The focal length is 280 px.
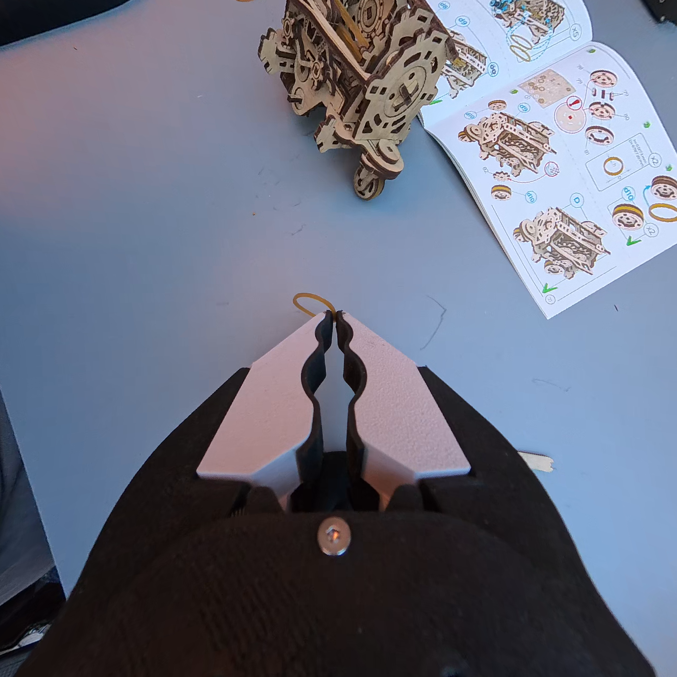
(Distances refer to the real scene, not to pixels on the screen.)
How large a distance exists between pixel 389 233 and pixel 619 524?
0.225m

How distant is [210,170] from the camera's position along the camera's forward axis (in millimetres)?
189

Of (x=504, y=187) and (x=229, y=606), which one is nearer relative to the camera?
(x=229, y=606)

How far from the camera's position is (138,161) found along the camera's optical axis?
0.617 feet

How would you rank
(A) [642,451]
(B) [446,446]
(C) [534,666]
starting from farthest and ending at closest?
(A) [642,451]
(B) [446,446]
(C) [534,666]

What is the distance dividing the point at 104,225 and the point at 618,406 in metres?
0.345

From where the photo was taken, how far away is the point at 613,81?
19.4 cm

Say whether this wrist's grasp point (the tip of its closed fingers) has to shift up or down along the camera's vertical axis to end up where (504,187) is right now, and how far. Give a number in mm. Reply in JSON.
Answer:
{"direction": "up", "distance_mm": 86}

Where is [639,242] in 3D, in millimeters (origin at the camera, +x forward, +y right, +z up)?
(188, 200, 64)

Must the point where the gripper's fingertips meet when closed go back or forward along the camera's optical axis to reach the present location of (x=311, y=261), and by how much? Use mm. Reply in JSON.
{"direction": "forward", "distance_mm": 31}

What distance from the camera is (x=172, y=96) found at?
0.194m

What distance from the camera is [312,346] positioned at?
106 mm

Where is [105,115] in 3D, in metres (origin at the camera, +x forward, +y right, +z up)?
(0.191, -0.157, 0.150)

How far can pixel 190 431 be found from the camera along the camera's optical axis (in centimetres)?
7.4

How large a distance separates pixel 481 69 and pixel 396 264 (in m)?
0.150

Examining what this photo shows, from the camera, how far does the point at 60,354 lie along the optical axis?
0.174 meters

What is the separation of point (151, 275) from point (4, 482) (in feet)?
0.601

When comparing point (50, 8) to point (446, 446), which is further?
point (50, 8)

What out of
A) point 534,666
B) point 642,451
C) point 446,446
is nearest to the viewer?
point 534,666

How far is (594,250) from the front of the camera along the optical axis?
7.38 inches

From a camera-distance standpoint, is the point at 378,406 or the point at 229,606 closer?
the point at 229,606

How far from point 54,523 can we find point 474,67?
38.9 cm

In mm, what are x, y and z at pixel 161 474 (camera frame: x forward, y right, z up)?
(64, -40, -31)

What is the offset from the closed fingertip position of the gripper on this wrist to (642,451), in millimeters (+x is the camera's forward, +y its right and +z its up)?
(21, 188, -83)

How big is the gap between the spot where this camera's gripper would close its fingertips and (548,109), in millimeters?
205

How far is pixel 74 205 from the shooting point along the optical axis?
0.604ft

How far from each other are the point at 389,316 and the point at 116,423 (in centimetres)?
17.8
